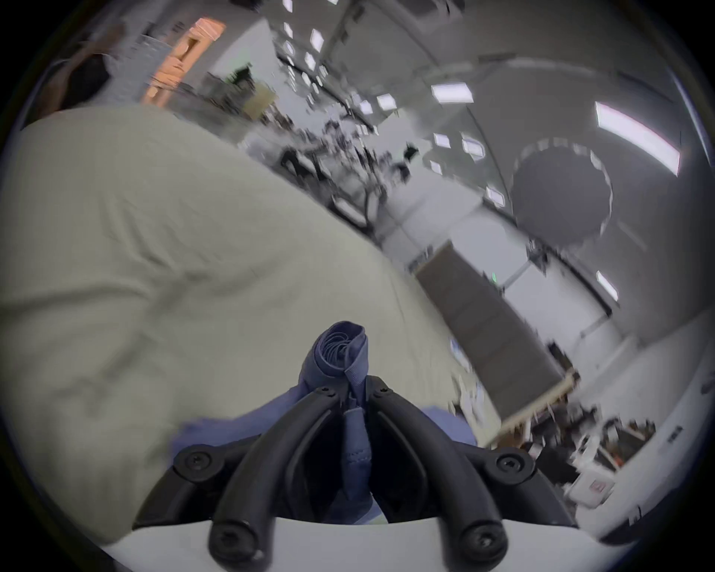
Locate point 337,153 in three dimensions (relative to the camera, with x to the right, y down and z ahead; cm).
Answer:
(-46.0, -310.2, 427.3)

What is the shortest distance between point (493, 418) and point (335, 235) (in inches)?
39.32

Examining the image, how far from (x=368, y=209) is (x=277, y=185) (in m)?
2.131

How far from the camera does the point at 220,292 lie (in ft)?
0.787

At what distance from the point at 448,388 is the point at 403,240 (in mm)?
3085

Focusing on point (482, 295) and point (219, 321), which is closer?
point (219, 321)

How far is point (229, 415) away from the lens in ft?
0.484

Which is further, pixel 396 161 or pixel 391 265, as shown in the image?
pixel 396 161

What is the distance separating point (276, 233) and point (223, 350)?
0.342 meters

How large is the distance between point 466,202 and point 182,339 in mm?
3359

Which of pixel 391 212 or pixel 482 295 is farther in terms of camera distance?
pixel 391 212

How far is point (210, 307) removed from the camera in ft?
0.701

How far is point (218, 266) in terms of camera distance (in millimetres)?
264

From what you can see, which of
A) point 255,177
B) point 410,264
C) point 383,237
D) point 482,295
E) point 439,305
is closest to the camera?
point 255,177

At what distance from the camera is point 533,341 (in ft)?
2.441

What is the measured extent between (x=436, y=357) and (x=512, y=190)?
1.431 m

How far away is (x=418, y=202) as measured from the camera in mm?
3516

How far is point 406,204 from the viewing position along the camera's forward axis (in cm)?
373.6

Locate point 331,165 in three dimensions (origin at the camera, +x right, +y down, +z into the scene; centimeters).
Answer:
(-63.9, -301.5, 466.6)

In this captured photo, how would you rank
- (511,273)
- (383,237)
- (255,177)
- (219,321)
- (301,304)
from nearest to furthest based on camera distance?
(219,321), (301,304), (255,177), (383,237), (511,273)

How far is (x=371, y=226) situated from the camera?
9.243 feet

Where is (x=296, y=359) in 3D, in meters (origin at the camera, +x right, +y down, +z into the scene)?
(-0.080, 0.096, 0.262)

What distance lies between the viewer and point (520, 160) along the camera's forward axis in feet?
3.582
